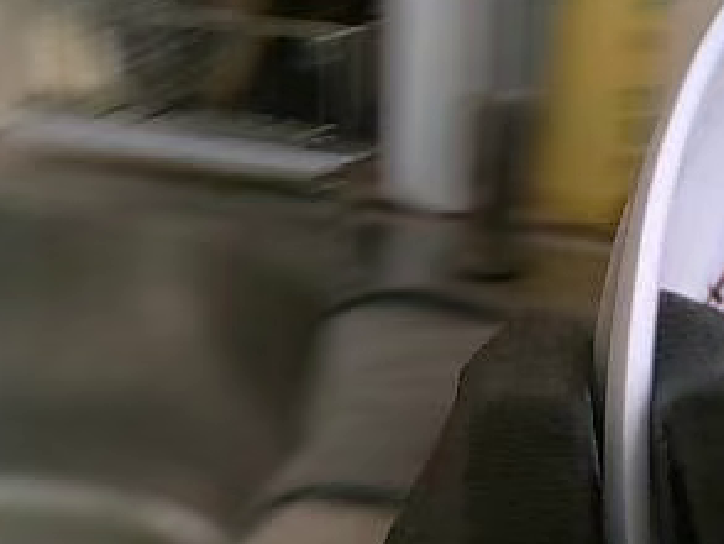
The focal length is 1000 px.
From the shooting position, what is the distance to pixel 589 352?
79 mm

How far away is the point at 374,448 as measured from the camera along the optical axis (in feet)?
0.92

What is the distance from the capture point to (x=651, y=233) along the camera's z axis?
0.08 meters

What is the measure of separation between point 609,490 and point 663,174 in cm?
2.8

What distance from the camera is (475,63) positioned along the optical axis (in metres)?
0.45

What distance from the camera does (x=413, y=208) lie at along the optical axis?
48.0 centimetres

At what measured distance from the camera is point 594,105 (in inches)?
17.80

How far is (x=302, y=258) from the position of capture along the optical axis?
0.44 meters

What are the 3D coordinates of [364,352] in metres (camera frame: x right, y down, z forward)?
(0.002, 0.027, 0.338)

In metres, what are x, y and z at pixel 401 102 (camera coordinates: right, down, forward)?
(0.020, -0.079, 0.470)

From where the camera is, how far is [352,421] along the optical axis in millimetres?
291

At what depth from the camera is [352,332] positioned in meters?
0.36

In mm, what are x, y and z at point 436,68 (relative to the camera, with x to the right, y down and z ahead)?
(35, -93, 457)

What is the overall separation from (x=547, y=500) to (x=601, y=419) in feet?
0.05
